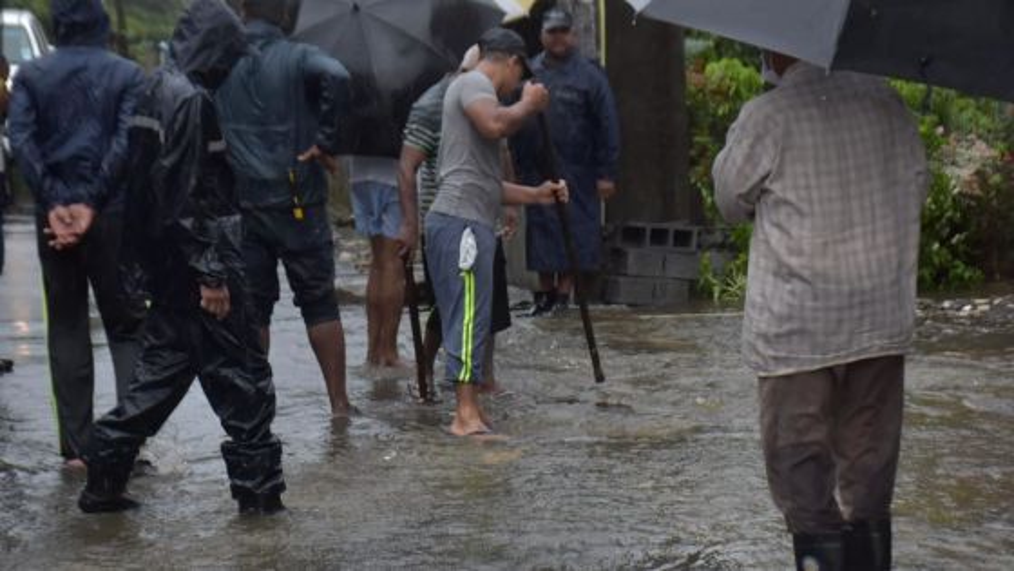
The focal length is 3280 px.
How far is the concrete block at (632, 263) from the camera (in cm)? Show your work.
Opposite edges: (607, 260), (664, 262)
Actual size ≈ 38.0 cm
Apparent size = √((664 - 607)² + (262 - 260)²) = 57 px
Depth = focal length × actual size / apparent size = 3280 × 38.0 / 57 = 2186.7 cm
